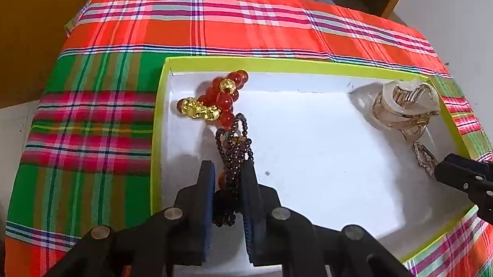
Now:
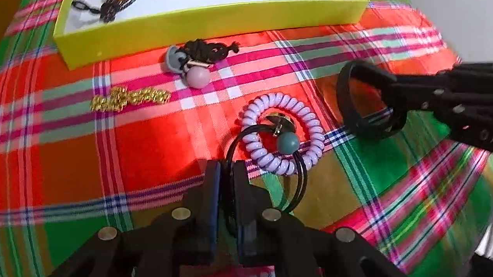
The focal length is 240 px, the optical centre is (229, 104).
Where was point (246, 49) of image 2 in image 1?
out of view
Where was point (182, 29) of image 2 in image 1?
out of view
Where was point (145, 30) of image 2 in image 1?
out of view
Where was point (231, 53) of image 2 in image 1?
out of view
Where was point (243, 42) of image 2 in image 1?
hidden
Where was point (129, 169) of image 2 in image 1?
out of view
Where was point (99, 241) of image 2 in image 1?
on the gripper
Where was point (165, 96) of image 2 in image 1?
out of view
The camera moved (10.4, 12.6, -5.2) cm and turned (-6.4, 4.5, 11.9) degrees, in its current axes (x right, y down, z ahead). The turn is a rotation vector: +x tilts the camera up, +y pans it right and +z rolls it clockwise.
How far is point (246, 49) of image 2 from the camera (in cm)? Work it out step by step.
In image 1: out of view, so can't triangulate
Estimated depth ≈ 17.6 cm
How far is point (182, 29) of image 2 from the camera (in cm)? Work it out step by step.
In image 1: out of view, so can't triangulate
Estimated depth ≈ 16.1 cm
